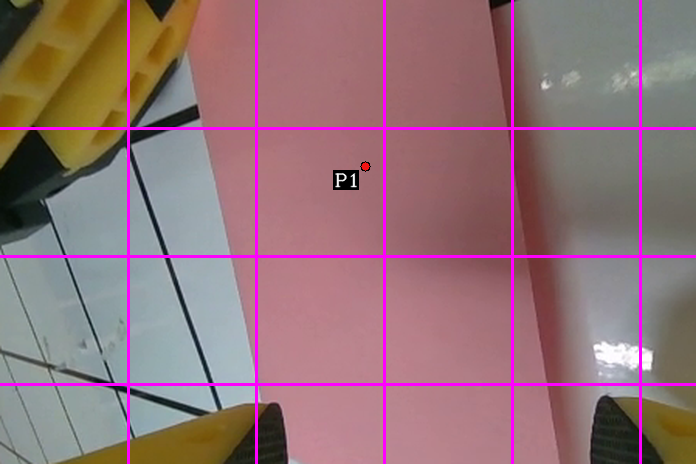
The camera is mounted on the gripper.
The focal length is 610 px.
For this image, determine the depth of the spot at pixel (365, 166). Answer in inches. Approximately 5.0 in.
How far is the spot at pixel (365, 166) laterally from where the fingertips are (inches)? Left 0.6 in.
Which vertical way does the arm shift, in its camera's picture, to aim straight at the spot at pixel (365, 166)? Up.
